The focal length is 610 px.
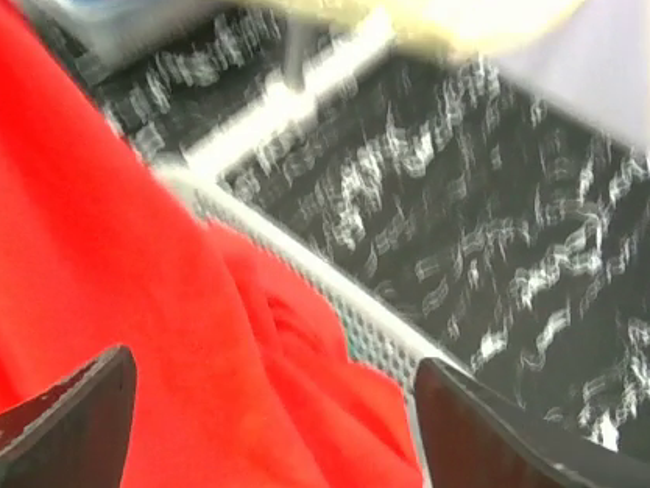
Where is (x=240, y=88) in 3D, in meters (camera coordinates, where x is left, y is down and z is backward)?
(0.106, -0.192, -0.767)

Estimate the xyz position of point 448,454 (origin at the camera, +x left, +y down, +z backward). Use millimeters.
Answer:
(-25, 43, -123)

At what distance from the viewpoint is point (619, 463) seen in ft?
0.274

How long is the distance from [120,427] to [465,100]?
2.393ft

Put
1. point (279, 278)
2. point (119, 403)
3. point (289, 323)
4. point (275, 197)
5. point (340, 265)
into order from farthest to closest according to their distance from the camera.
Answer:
point (275, 197)
point (340, 265)
point (279, 278)
point (289, 323)
point (119, 403)

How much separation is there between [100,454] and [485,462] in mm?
73

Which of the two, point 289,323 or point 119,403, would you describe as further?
point 289,323

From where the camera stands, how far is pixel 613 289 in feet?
2.120

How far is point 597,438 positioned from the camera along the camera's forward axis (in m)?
0.550

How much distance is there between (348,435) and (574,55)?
0.599 metres

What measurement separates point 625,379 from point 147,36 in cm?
66.5

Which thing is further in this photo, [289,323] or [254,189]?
[254,189]

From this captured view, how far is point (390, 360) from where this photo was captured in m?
0.485

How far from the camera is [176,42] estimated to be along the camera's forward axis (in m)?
0.804

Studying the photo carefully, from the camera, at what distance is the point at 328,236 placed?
648 millimetres

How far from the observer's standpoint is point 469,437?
10.9 centimetres

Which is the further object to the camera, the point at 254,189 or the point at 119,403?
the point at 254,189

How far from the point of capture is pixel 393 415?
36.7 centimetres

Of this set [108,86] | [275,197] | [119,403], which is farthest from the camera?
[108,86]

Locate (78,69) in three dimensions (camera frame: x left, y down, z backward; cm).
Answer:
(31.0, -21.9, -75.9)

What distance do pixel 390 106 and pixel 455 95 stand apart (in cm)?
8.9

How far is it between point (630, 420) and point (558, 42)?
437mm

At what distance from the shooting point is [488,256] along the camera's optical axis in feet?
2.147
